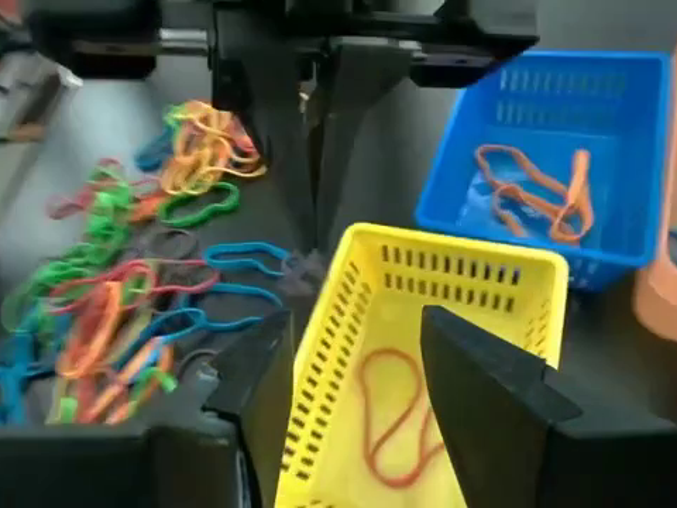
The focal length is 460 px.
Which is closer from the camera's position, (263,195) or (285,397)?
(285,397)

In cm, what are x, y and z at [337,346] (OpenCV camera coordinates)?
(-0.1, 5.1, 25.5)

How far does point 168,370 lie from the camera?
29.9 cm

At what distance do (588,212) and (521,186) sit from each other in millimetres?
46

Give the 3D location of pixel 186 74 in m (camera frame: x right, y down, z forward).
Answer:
(-0.171, -0.202, 0.505)

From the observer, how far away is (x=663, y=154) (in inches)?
9.64

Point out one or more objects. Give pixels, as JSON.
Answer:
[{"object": "yellow basket", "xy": [423, 381]}, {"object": "thin dark band", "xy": [306, 271]}]

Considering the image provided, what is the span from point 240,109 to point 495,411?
15.7cm

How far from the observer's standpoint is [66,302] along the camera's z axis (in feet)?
1.134

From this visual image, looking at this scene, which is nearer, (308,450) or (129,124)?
(308,450)

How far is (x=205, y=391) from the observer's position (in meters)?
0.066

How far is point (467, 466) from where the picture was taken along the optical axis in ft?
0.276

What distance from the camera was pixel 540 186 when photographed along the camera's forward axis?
0.316m

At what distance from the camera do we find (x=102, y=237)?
0.379m

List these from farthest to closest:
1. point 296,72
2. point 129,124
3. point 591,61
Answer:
point 129,124 → point 591,61 → point 296,72

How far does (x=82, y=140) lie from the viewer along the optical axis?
479 millimetres

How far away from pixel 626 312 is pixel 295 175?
207mm
